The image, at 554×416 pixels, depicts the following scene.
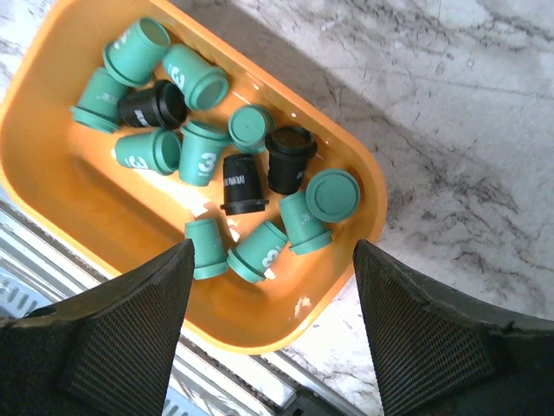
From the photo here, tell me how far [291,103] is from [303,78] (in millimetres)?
71

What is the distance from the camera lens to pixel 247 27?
0.846ft

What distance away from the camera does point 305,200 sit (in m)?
0.25

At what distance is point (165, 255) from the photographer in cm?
12.3

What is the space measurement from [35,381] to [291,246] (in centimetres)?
20.0

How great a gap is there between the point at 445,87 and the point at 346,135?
111mm

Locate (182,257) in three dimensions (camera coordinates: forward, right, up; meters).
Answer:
(0.131, -0.037, -0.018)

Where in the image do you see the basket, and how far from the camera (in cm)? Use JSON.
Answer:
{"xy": [52, 186], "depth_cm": 25.1}

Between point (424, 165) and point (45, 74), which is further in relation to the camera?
point (424, 165)

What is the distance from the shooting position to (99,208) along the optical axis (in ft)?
0.88

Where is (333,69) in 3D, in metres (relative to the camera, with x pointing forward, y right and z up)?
(0.258, 0.042, 0.106)

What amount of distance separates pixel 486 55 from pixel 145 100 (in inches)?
9.83

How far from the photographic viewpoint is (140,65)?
0.24m

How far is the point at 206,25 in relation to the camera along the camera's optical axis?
26.0 cm

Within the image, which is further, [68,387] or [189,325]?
[189,325]

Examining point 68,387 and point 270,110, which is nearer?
point 68,387

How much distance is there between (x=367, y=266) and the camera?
0.419 ft

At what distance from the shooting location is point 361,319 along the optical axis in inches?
11.25
